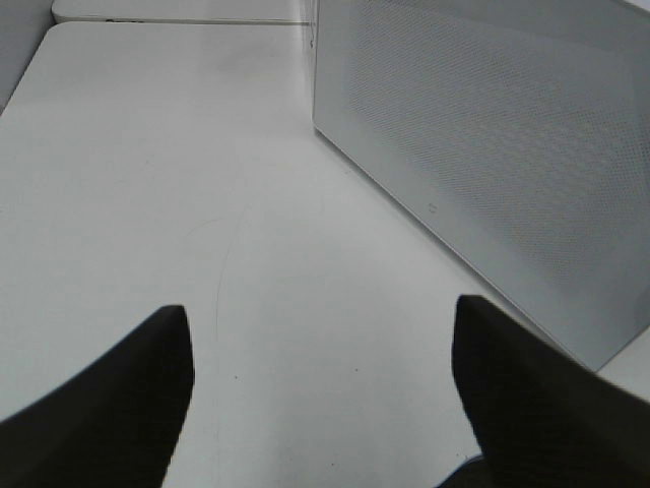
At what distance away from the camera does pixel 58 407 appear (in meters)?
0.08

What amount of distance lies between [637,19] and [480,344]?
0.734 feet

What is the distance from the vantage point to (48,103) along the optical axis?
0.60 meters

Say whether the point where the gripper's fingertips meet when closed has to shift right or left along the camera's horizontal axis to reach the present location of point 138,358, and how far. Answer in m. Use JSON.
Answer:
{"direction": "left", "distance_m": 0.034}

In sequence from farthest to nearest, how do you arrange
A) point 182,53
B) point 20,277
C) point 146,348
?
point 182,53
point 20,277
point 146,348

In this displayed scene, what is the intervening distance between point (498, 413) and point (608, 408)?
28mm

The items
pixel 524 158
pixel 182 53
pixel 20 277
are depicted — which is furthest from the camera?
pixel 182 53

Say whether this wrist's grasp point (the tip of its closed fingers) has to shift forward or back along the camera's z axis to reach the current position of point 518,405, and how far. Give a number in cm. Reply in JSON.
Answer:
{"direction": "back", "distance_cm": 3.2}

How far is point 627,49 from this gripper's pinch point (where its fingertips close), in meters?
0.24

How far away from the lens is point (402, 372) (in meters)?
0.39

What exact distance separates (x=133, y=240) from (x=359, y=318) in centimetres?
22.1

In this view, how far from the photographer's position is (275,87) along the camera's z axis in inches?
25.01

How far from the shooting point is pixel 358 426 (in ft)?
1.19

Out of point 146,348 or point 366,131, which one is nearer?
point 146,348

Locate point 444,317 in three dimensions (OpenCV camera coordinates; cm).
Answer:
(10.2, 8.1, 42.3)

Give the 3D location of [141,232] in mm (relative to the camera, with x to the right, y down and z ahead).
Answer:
(-171, 10, 475)

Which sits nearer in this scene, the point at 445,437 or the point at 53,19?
the point at 445,437

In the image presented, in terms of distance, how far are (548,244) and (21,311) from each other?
414mm

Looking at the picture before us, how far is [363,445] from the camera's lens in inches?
13.91

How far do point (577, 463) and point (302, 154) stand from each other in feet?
1.64

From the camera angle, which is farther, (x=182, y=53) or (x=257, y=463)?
(x=182, y=53)

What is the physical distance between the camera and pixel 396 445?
0.35m

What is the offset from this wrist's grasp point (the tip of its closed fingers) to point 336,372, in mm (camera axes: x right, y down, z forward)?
(11, 85, 267)

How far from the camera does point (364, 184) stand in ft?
1.72

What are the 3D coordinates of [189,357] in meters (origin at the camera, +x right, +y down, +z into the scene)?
(-0.032, 0.032, 0.119)

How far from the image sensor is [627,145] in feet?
0.90

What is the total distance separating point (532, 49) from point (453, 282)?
213 mm
